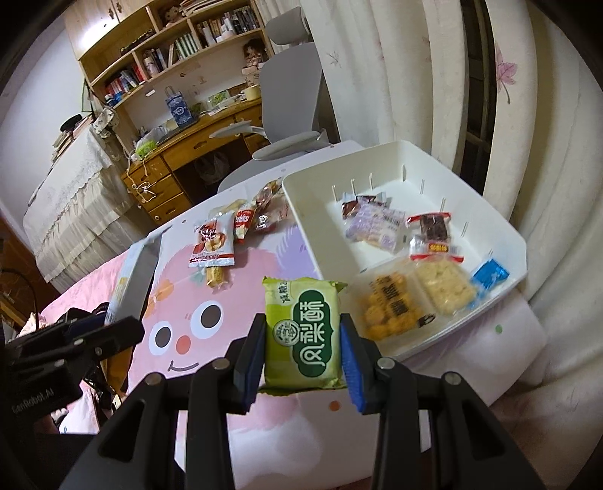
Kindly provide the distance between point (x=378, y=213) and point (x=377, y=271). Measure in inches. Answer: Around 3.8 inches, point to point.
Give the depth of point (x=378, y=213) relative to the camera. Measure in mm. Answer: It's roughly 317 millimeters from the lens.
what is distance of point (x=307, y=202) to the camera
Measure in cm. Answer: It's roughly 40.9 centimeters from the lens.
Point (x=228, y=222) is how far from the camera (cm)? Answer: It's roughly 40.7 centimeters from the lens.
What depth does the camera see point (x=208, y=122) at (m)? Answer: 1.043 meters from the camera.
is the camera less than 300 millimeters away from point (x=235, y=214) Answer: no
